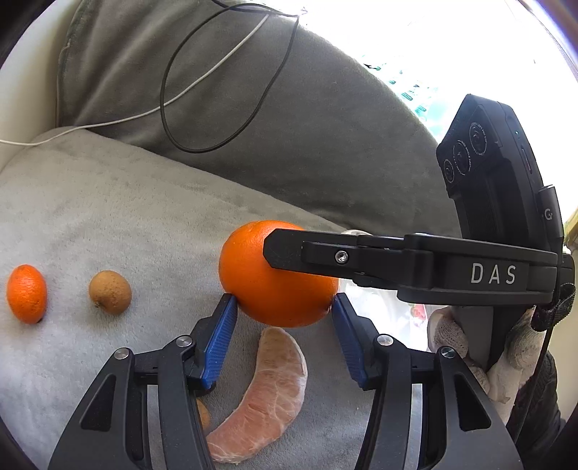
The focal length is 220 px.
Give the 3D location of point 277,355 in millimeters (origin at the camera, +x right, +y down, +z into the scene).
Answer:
(-5, 81, 141)

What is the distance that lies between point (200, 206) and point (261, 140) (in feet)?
0.34

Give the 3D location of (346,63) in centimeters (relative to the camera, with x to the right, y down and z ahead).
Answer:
(6.3, -18.1, 16.7)

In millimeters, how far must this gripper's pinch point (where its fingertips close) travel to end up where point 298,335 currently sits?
64

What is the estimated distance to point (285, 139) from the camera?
0.24m

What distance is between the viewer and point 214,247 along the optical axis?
184 millimetres

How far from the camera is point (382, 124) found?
222mm

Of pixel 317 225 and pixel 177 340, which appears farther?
pixel 317 225

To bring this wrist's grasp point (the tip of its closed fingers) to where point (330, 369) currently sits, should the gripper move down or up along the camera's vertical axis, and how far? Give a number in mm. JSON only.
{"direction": "down", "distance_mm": 78}

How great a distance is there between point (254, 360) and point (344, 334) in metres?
0.08

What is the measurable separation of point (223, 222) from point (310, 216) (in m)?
0.12

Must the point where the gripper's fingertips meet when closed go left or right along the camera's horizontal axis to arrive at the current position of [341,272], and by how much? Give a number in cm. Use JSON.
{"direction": "right", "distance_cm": 2.2}

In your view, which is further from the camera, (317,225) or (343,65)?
(317,225)

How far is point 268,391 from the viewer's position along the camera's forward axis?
0.12m

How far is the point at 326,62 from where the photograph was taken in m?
0.17

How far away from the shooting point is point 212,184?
0.742 ft

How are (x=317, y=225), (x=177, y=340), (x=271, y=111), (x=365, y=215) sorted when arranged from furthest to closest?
(x=365, y=215), (x=317, y=225), (x=271, y=111), (x=177, y=340)

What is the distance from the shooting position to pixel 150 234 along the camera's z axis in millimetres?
155

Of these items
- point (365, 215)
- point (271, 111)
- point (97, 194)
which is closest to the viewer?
point (97, 194)

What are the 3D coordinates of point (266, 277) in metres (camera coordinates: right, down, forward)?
(-0.010, 0.019, 0.112)

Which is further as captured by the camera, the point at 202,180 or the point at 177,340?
the point at 202,180

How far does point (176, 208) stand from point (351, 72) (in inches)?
8.71

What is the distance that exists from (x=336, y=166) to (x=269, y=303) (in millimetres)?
216

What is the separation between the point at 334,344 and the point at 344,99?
250 mm

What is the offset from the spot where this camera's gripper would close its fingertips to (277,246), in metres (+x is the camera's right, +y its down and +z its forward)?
(-0.003, -0.032, -0.030)

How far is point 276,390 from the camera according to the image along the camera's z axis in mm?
122

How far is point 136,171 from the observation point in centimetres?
17.7
